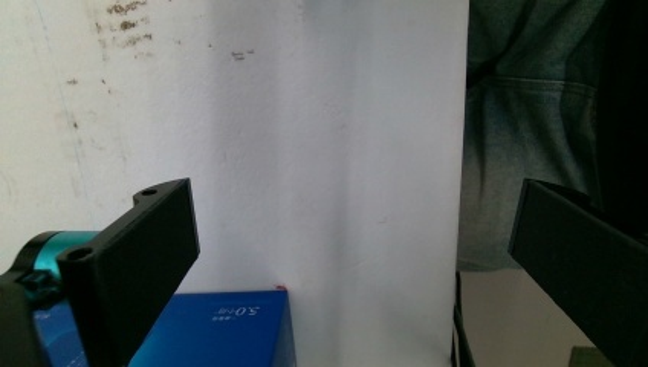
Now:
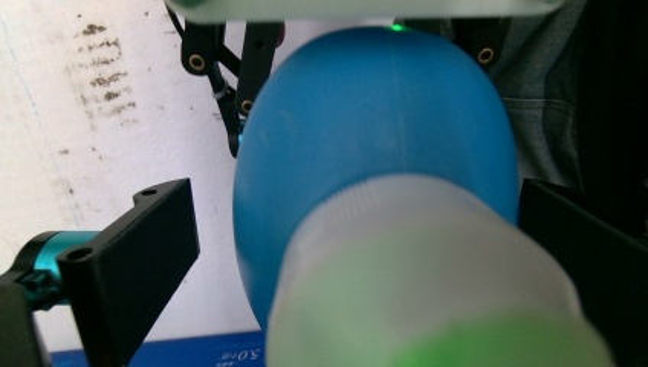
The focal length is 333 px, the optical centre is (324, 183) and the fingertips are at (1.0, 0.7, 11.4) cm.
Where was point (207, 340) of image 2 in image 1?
[201, 297]
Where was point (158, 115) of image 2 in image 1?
[174, 50]
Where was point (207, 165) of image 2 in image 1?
[220, 108]
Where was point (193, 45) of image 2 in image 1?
out of view
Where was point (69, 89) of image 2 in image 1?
[84, 14]
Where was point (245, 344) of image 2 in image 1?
[243, 302]
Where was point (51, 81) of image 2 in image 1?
[65, 4]
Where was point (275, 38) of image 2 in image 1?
out of view
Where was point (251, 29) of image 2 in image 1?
out of view
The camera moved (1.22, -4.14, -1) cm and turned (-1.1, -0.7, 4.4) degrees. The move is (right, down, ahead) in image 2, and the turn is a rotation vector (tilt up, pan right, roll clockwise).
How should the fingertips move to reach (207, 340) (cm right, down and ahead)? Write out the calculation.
Match in image 1: (201, 297)
Lens distortion: small
With the camera's turn undone = (201, 297) rotated by (1.1, 0.7, -4.4) degrees = (215, 298)
Parallax in y = 298 - 340 = -42 px
Pixels from centre = 298 - 183 = 115 px
Depth = (focal length · move down - pixels from centre · move ahead) / parallax = (333 · (-4.14) - 115 · (-1)) / (-42) = (-1378.62 - (-115)) / (-42) = -1263.62 / (-42) = 30.1 cm
Right of the camera = (x - centre x) · depth / focal length = (207 - 324) · 30.1 / 333 = -10.6 cm
Down from the camera = (y - centre y) · depth / focal length = (340 - 183) · 30.1 / 333 = 14.2 cm
Offset = (right, down, depth) - fingertips = (-10.6, 14.2, 30.1) - (1.0, 0.7, 11.4) = (-11.6, 13.5, 18.7) cm
Would closing now pinch that exact spot? no
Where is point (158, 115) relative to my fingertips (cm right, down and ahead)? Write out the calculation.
Match in image 1: (174, 50)
Lens distortion: small
With the camera's turn undone = (174, 50) rotated by (1.1, 0.7, -4.4) degrees = (168, 55)
Parallax in y = 55 - 115 = -60 px
Pixels from centre = 55 - 183 = -128 px
Depth = (focal length · move down - pixels from centre · move ahead) / parallax = (333 · (-4.14) - (-128) · (-1)) / (-60) = (-1378.62 - 128) / (-60) = -1506.62 / (-60) = 25.1 cm
Right of the camera = (x - centre x) · depth / focal length = (158 - 324) · 25.1 / 333 = -12.5 cm
Down from the camera = (y - centre y) · depth / focal length = (115 - 183) · 25.1 / 333 = -5.1 cm
Offset = (right, down, depth) - fingertips = (-12.5, -5.1, 25.1) - (1.0, 0.7, 11.4) = (-13.5, -5.8, 13.7) cm
Would closing now pinch that exact spot? no
